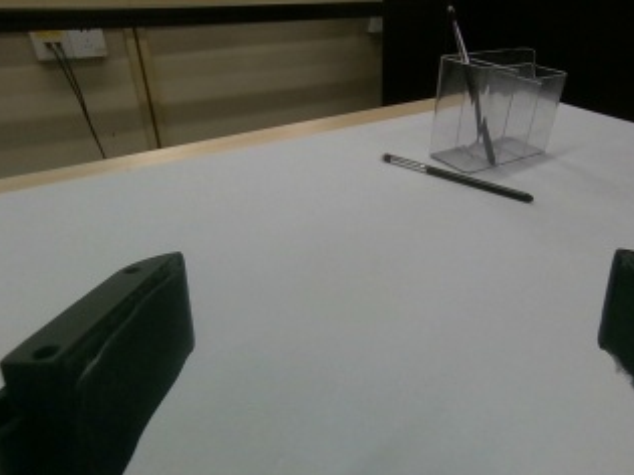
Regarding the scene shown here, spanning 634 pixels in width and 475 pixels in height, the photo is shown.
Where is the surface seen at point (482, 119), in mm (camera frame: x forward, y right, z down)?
(390, 152, -108)

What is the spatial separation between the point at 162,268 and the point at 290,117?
5.670ft

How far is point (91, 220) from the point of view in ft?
1.141

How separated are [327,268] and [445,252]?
8.7cm

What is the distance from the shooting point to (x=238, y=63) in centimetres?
154.0

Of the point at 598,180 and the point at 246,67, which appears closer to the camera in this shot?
the point at 598,180

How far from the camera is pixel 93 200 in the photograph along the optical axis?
37.4 cm

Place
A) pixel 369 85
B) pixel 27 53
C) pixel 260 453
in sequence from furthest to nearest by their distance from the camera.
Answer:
1. pixel 369 85
2. pixel 27 53
3. pixel 260 453

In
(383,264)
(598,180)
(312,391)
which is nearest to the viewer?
(312,391)

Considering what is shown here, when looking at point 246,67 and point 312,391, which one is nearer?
point 312,391

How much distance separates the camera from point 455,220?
344mm

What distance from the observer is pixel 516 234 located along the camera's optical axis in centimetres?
32.4

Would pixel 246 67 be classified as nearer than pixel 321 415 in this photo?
No

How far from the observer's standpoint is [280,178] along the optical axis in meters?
0.410

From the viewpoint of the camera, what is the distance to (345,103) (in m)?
1.847

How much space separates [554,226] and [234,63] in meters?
1.415

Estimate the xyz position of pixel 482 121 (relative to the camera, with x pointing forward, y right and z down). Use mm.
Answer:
(391, 152, -107)

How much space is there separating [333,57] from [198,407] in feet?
5.631

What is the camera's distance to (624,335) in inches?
3.21

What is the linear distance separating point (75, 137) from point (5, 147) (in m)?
0.173

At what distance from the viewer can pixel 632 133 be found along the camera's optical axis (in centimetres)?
51.9

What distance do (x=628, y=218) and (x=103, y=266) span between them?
404 mm

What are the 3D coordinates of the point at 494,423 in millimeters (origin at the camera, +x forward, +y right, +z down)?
(191, 80, 85)
